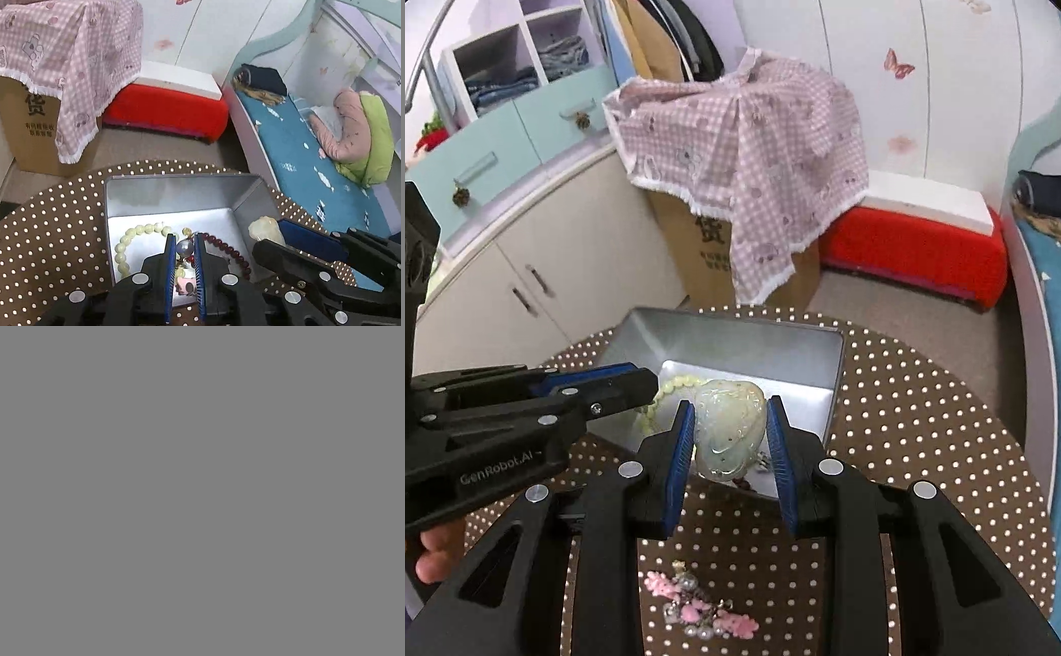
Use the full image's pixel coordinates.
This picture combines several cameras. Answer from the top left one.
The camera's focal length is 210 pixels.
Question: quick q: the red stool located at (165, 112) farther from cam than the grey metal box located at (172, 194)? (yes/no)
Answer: Yes

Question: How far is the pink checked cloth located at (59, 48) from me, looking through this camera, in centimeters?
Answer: 43.1 centimeters

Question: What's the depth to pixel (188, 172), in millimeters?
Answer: 257 millimeters

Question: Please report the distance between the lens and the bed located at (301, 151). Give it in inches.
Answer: 41.5 inches

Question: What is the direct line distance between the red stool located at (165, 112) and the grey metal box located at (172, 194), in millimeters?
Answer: 1086 millimeters

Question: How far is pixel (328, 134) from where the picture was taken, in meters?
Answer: 1.201 meters

